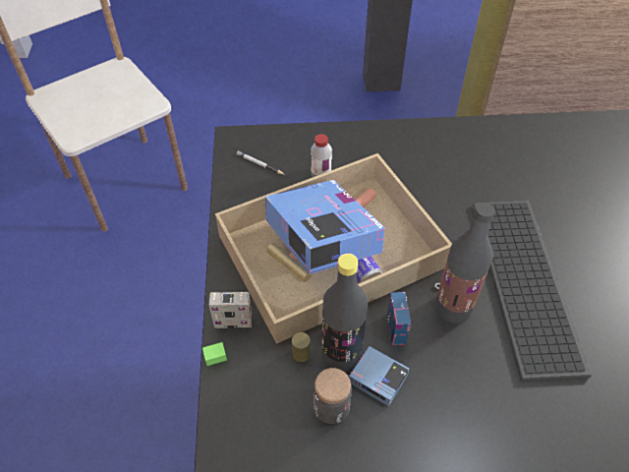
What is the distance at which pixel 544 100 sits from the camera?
258.1 centimetres

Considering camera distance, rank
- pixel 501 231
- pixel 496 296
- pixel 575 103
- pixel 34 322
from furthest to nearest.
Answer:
pixel 575 103, pixel 34 322, pixel 501 231, pixel 496 296

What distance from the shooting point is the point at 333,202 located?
128.1 cm

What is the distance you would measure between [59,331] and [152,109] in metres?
0.897

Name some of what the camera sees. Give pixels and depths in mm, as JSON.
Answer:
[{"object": "box", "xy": [323, 225], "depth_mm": 1207}]

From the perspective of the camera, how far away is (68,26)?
3.499 m

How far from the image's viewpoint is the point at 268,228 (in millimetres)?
1378

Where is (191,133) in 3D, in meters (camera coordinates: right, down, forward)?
(-0.587, -0.489, 2.946)

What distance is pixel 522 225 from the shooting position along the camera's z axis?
4.477ft

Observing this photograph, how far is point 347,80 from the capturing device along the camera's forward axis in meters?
3.194

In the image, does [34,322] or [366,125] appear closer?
[366,125]

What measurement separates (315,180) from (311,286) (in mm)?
248

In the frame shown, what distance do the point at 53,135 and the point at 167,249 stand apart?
608 millimetres

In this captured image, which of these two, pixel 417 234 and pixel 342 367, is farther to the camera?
pixel 417 234

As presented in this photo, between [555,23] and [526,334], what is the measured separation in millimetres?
1547

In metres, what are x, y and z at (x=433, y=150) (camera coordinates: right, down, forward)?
(0.296, -0.211, 1.536)

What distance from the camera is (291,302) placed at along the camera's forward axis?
125.8 centimetres

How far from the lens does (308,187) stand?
1.329 metres
